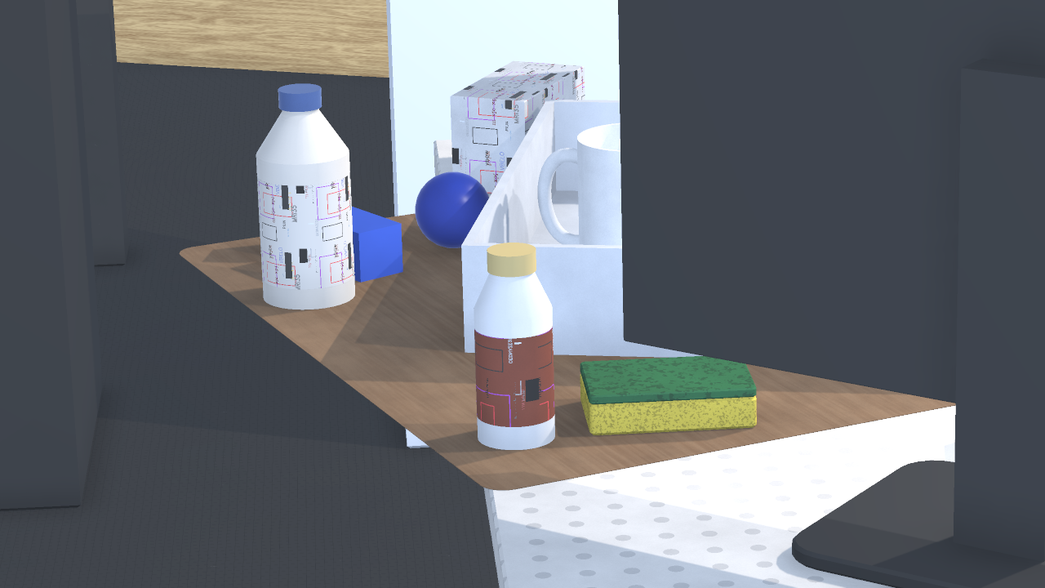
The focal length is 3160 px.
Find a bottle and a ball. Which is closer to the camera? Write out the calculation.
Bottle: pixel (513, 353), depth ≈ 192.3 cm
Ball: pixel (449, 207), depth ≈ 232.5 cm
Compare the depths: 192.3 < 232.5
Closer: bottle
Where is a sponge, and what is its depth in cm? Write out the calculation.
Pixel: (667, 395)
Endpoints: (580, 398), (756, 390)
Span in pixels = √((756 - 580)² + (398 - 390)²) = 176 px
True span ≈ 10.9 cm
Depth = focal length × true span / span in pixels = 3160 × 10.9 / 176 = 195.7 cm
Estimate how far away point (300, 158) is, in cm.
219.3
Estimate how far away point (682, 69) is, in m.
1.81
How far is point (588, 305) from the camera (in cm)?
210.1
